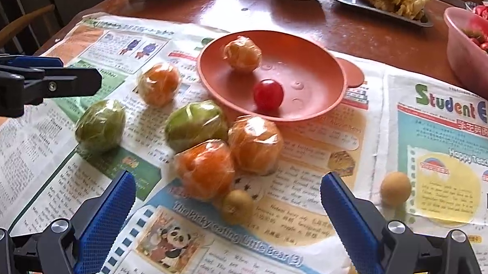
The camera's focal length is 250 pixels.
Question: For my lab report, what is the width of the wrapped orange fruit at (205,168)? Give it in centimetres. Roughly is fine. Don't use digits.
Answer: Four centimetres

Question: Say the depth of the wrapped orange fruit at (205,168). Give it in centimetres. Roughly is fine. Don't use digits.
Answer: Sixteen centimetres

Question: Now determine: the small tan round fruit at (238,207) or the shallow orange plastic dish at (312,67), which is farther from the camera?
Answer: The shallow orange plastic dish

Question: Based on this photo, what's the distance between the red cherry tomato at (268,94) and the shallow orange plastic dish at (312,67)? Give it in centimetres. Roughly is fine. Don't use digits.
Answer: Eight centimetres

